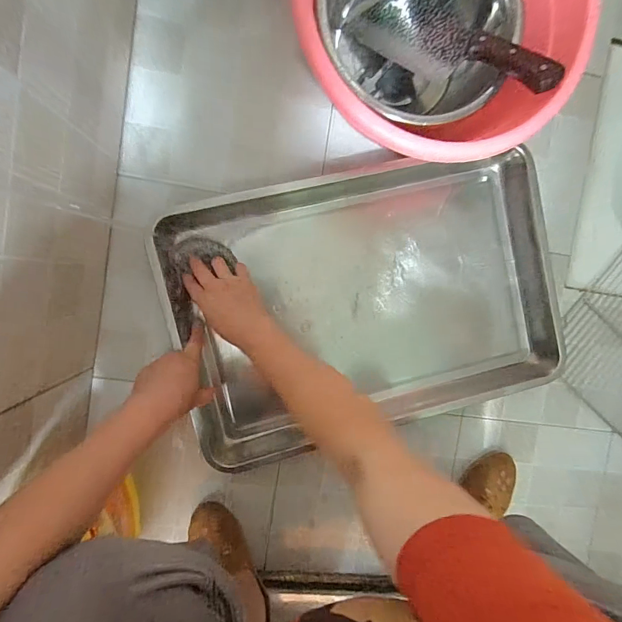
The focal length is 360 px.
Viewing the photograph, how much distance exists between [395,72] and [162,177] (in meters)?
0.383

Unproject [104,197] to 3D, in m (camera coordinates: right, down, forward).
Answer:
(-0.278, -0.152, 0.487)

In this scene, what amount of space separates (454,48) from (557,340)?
0.461m

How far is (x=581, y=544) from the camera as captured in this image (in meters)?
0.668

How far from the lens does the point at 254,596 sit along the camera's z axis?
1.629 feet

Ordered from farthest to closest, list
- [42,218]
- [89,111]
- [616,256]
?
[616,256], [89,111], [42,218]

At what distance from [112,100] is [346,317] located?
445 mm

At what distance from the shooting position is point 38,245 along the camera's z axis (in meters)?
0.364

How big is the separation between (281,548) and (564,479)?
1.706ft

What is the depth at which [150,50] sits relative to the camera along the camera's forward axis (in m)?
0.510

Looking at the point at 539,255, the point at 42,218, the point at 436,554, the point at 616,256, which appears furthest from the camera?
the point at 616,256

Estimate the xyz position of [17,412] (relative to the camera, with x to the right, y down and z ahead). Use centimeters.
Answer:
(-30.3, 10.5, 37.4)

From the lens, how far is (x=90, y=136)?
0.432 m

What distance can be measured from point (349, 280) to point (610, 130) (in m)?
0.573

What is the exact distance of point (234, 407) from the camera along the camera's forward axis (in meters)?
0.576

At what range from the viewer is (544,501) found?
65.1 centimetres

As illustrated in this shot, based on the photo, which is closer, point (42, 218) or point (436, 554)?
point (436, 554)

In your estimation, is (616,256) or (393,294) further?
(616,256)

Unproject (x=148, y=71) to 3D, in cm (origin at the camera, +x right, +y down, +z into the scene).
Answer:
(-23.1, -33.9, 51.2)

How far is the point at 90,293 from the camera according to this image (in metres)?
0.485

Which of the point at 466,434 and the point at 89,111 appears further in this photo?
the point at 466,434

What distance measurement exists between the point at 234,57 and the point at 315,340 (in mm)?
443

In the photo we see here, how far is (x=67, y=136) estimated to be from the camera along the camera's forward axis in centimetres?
38.7
